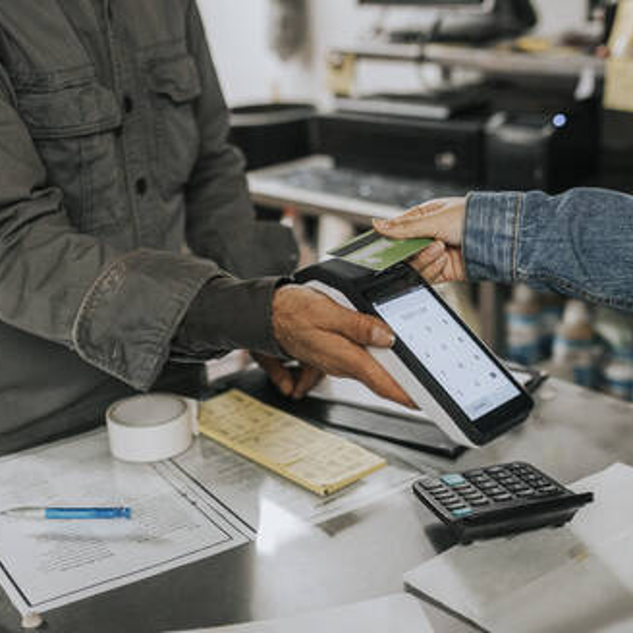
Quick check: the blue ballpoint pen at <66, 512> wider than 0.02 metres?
no
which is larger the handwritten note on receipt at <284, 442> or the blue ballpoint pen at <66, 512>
The handwritten note on receipt comes out bigger.
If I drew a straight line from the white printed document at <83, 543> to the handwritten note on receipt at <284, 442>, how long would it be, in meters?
The distance is about 0.25 metres.
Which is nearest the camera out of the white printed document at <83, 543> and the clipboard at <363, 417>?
That would be the white printed document.
